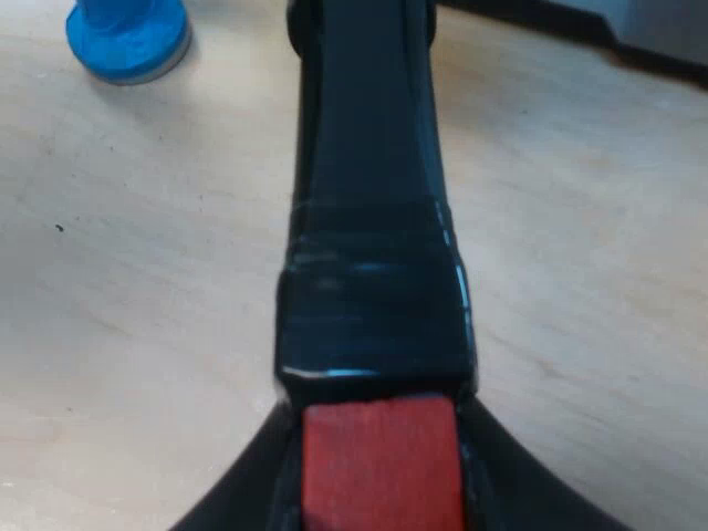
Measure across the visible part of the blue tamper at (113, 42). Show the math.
Physical size ≈ 4.9 cm
Edge pixels: (68, 42), (189, 42)
Size in pixels = 189 − 68 = 121 px
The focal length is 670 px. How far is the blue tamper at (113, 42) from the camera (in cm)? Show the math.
Depth = focal length × physical size ÷ size in pixels = 670 × 4.9 ÷ 121 = 27.1 cm
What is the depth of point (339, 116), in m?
0.103
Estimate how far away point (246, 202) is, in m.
0.268
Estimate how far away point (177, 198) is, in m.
0.270
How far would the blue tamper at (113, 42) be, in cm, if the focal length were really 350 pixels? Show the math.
Depth = focal length × physical size ÷ size in pixels = 350 × 4.9 ÷ 121 = 14.2 cm
